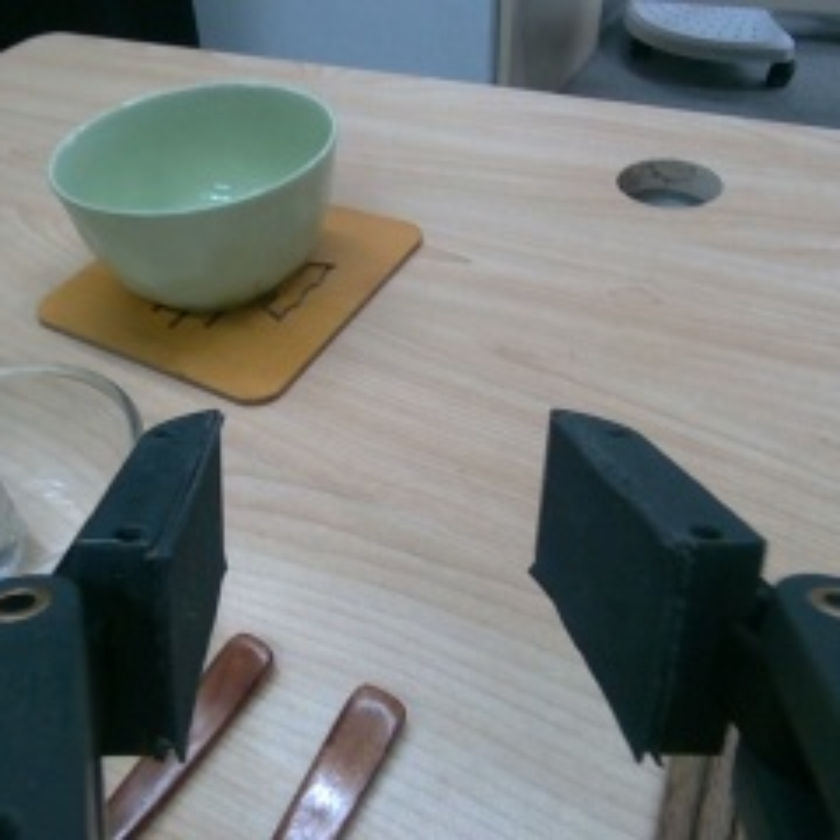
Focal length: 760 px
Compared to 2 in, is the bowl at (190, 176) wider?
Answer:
Yes.
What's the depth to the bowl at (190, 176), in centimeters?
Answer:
37.4 cm.
